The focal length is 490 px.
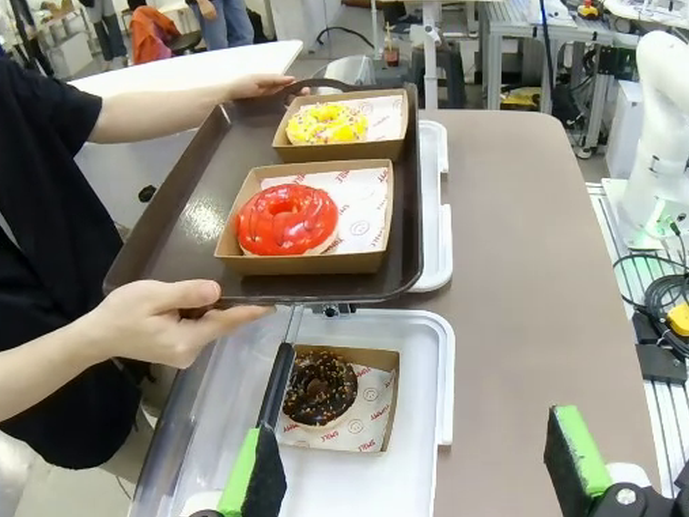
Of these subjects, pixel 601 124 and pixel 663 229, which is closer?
pixel 663 229

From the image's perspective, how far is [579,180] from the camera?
81.3 cm

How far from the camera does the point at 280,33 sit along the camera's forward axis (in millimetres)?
3857

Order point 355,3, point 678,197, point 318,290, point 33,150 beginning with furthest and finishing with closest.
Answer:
point 355,3
point 678,197
point 33,150
point 318,290

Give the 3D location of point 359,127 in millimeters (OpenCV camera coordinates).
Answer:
(16, -145, 533)

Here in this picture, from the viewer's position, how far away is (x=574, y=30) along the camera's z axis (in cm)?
186.2

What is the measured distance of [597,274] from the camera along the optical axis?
65.5cm

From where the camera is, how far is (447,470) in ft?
1.583

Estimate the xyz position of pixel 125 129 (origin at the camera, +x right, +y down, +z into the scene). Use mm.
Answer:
(-310, -184, 636)

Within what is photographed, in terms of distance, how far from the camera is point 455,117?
1016mm

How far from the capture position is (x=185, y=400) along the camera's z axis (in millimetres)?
554

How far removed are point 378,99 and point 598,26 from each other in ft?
6.350

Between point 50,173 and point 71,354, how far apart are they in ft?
0.900

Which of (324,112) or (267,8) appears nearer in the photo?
(324,112)

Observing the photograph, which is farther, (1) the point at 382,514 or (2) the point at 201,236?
(2) the point at 201,236

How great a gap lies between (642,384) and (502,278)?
24.5 cm

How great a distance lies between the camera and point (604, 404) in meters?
0.508

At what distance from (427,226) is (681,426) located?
51.5 cm

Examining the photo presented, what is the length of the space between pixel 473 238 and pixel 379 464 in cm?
38.3

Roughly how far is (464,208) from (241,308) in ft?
1.628

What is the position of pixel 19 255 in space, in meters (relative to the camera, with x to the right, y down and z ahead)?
(-0.360, -0.009, 0.464)

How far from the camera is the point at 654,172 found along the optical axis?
0.812m

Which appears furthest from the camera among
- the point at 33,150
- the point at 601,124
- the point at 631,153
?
the point at 601,124
